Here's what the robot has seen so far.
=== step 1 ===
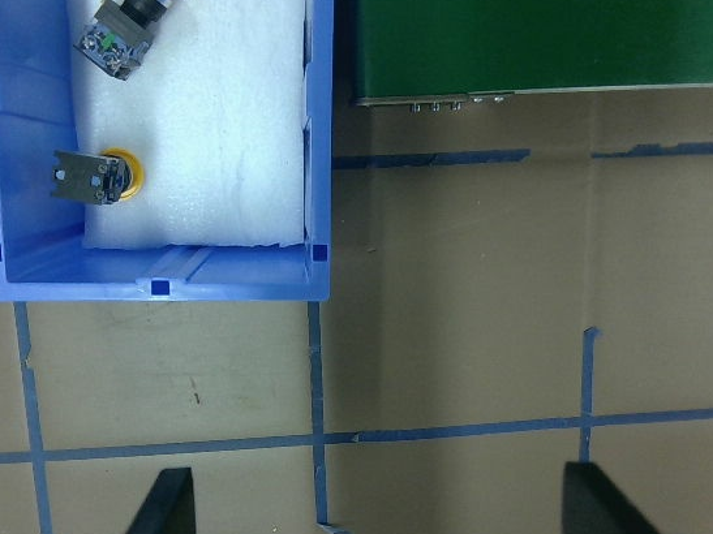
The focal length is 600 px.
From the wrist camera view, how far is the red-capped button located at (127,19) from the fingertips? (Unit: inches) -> 14.3 inches.
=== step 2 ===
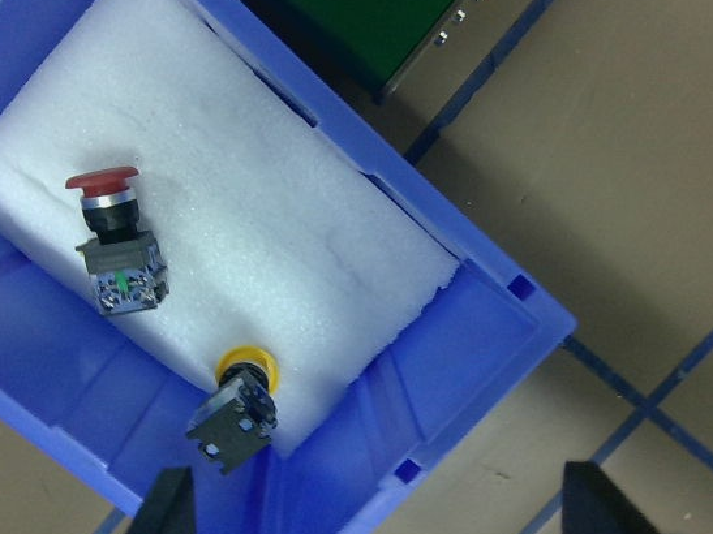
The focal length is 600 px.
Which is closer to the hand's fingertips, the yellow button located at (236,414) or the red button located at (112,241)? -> The yellow button.
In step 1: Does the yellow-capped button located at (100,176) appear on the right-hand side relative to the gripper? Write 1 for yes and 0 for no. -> 0
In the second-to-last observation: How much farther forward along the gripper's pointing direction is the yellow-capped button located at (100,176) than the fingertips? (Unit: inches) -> 9.1 inches.
